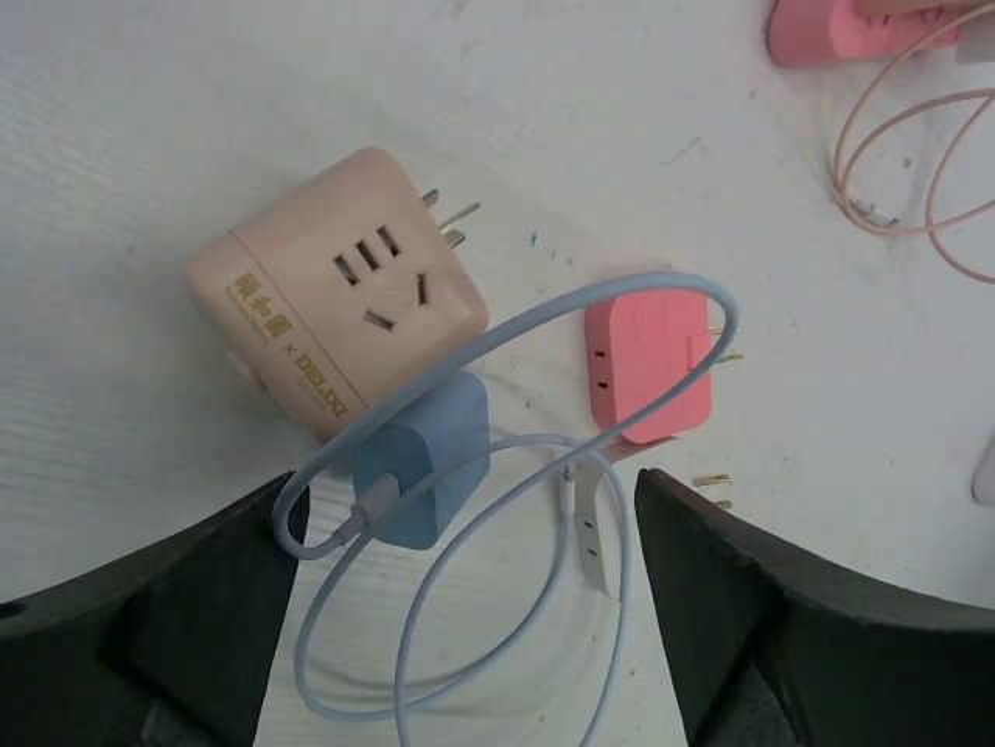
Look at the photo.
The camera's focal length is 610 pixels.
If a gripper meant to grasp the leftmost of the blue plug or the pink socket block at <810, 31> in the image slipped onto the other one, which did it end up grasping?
The pink socket block
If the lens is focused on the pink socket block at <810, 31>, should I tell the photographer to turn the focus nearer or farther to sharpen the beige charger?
Nearer
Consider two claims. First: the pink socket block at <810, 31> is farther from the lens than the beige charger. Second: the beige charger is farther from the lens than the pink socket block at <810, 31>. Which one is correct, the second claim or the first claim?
The first claim
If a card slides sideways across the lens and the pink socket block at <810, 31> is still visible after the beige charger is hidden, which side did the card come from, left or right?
Left
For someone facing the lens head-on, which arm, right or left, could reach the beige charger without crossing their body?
Right
